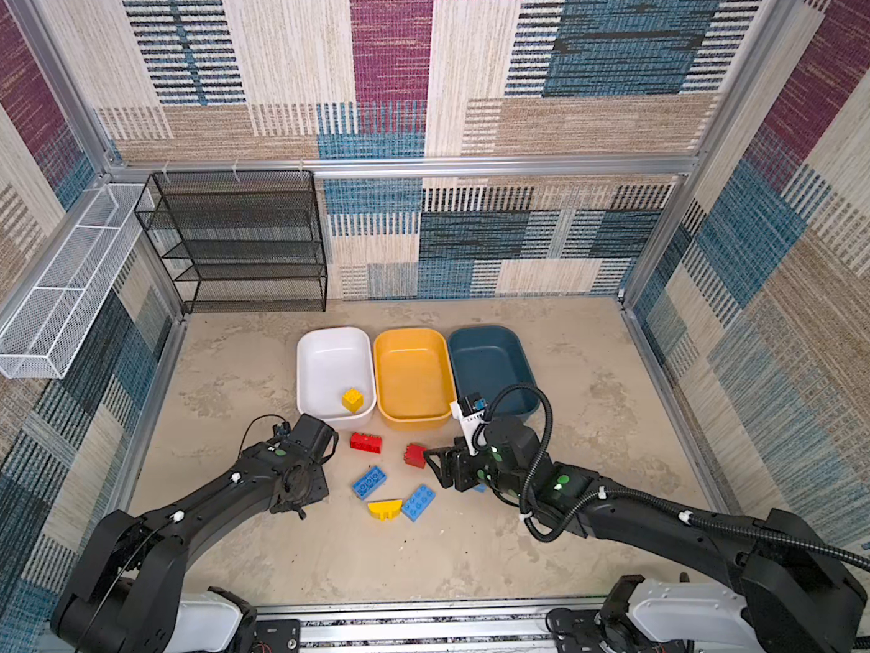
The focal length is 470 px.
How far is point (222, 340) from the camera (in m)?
1.16
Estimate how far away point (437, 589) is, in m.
0.81
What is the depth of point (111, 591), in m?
0.42
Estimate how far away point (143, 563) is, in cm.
42.7
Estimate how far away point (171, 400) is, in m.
1.05
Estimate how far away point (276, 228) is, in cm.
110.4
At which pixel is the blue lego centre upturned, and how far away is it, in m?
(371, 481), 0.908 m
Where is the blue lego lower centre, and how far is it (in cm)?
(421, 499), 88.7 cm
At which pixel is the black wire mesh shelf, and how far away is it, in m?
(228, 240), 1.122 m
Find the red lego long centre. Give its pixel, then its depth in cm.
(358, 441), 96.2 cm
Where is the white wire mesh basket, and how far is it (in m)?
(112, 222), 0.912 m
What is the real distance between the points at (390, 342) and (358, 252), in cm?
24.9
